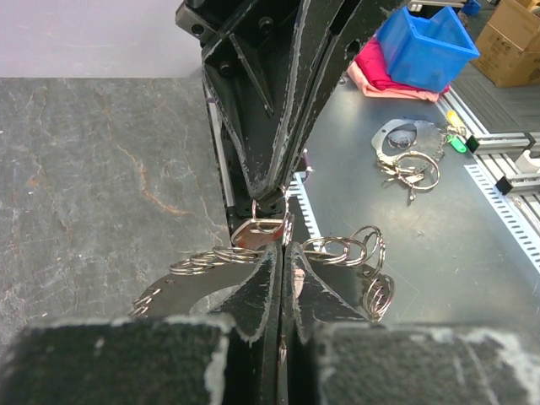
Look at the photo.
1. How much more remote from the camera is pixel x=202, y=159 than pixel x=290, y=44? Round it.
I'd say 44 cm.
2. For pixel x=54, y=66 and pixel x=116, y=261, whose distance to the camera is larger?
Looks like pixel x=54, y=66.
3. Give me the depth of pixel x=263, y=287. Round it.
I'd say 10 cm.
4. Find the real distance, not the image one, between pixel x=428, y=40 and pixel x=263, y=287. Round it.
~77 cm
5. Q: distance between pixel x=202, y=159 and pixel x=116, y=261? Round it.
Close to 21 cm.
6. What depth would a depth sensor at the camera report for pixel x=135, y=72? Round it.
It's roughly 74 cm from the lens.
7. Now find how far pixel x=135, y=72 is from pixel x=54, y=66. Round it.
About 15 cm apart.
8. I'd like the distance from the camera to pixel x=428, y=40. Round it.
71 cm, roughly.
